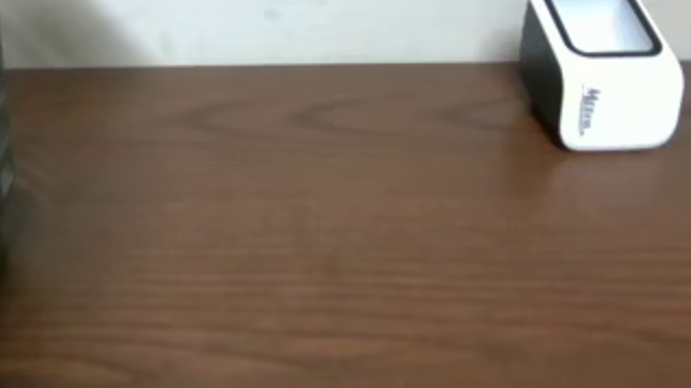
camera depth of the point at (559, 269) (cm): 38.9
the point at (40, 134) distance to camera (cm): 49.3
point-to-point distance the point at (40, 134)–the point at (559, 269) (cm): 35.7
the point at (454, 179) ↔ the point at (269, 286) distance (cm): 15.4
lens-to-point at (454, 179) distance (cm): 46.1
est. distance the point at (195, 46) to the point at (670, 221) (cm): 38.9
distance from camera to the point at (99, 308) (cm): 35.0
